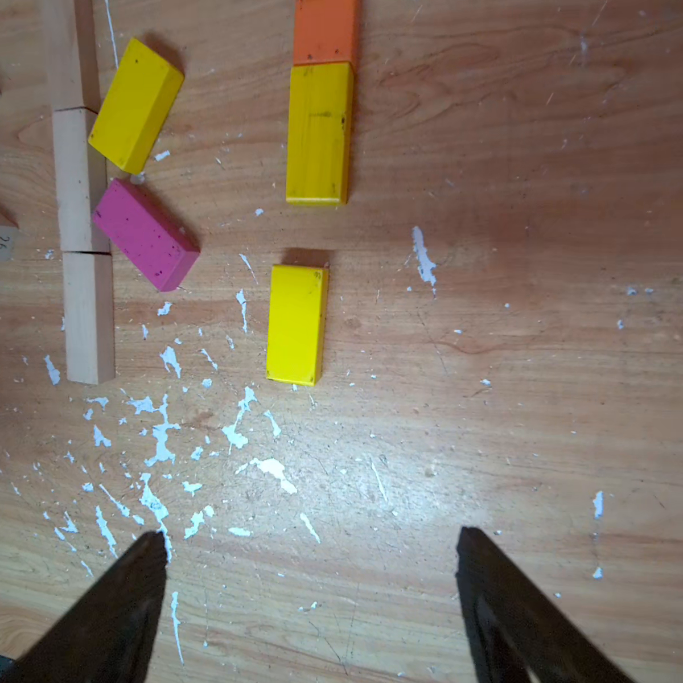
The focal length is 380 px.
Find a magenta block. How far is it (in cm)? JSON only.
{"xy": [152, 243], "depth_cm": 21.7}
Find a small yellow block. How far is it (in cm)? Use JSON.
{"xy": [300, 286], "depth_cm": 19.8}
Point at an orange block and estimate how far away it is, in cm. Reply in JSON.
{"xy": [323, 50], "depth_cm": 18.2}
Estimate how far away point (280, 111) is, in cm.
20.5
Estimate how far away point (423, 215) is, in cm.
19.2
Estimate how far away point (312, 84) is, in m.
0.184
